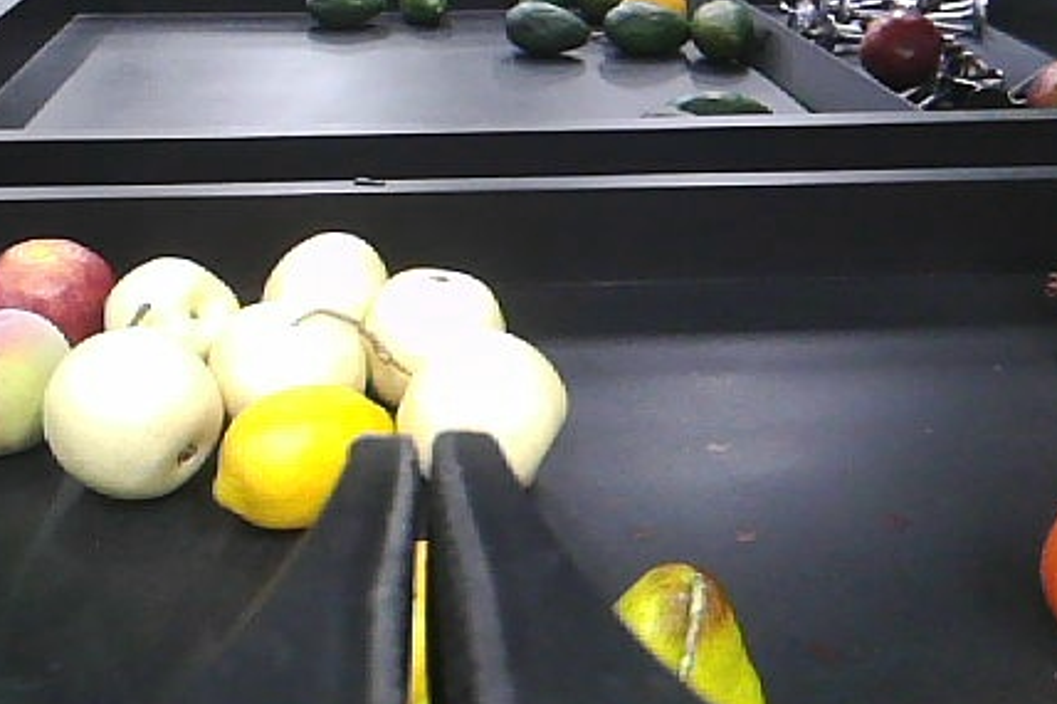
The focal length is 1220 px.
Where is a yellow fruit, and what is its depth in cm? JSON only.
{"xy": [285, 448], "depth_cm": 56.5}
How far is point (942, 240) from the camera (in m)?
0.84
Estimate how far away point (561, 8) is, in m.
1.38
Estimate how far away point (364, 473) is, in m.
0.11
